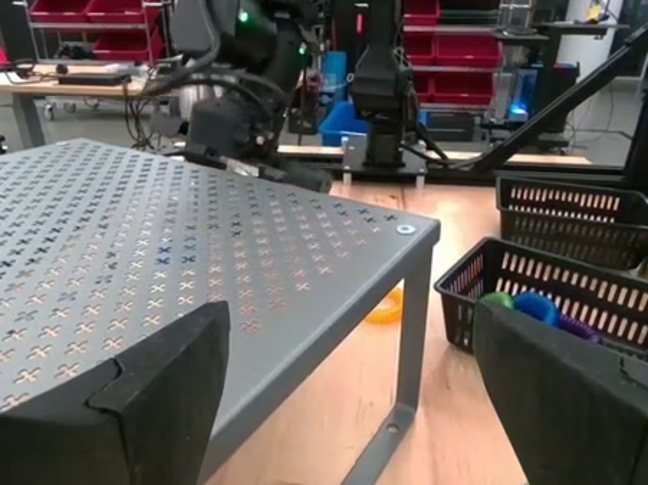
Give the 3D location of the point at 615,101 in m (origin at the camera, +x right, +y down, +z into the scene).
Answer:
(2.184, -1.061, 3.513)

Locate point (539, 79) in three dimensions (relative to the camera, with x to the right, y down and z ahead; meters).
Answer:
(1.645, -1.247, 3.579)

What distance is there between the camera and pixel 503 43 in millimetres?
3627

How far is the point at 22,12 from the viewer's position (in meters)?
4.239

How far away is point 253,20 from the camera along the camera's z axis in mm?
366

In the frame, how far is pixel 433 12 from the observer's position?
4043mm

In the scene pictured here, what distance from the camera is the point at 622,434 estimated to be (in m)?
0.063

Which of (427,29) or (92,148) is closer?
(92,148)

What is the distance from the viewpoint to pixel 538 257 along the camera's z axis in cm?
39.1

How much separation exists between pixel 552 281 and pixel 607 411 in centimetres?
35.4

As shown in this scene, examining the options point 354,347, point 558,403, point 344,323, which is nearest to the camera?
point 558,403

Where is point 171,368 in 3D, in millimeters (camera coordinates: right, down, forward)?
(-24, 20, 73)

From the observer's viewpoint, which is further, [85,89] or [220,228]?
[85,89]

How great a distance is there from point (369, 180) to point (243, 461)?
503mm

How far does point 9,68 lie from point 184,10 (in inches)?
101.32

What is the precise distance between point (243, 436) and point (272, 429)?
0.175m

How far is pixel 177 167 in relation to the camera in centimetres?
32.7

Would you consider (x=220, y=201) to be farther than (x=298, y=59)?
No

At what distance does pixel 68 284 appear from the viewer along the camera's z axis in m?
0.183

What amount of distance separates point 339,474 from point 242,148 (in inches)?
9.87

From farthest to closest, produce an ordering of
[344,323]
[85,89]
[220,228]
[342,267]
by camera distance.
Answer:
[85,89], [220,228], [342,267], [344,323]

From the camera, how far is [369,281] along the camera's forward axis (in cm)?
18.9

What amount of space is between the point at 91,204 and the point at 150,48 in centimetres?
449.5
